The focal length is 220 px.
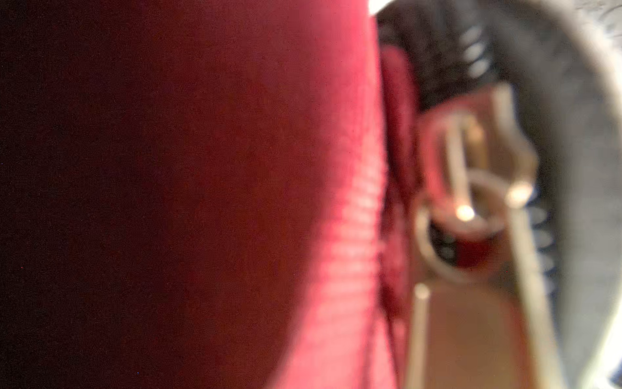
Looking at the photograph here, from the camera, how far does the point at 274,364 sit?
0.254ft

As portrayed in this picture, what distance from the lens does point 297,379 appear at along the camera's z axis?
0.075 m

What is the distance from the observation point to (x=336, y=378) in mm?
58

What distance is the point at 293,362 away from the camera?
7.8 centimetres
